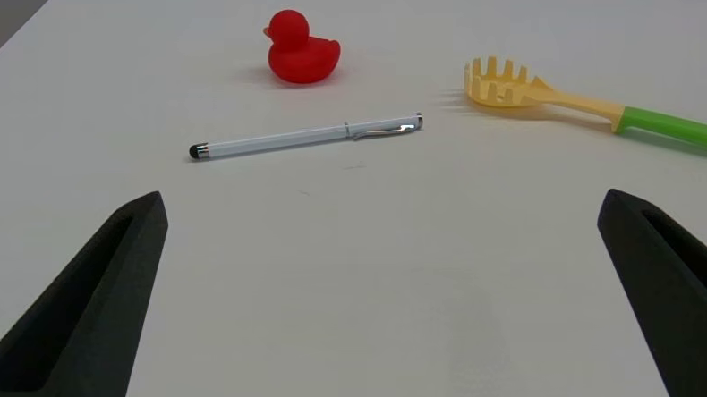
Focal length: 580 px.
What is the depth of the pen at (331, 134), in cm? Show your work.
Physical size ≈ 14.0 cm
Opposite edges: (190, 154), (422, 122)
Size in the image = sqrt((422 - 190)^2 + (154 - 122)^2) = 234 px
Depth = focal length * physical size / size in the image = 580 * 14.0 / 234 = 34.7 cm
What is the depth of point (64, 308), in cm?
8.8
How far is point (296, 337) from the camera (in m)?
0.24
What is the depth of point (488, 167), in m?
0.32
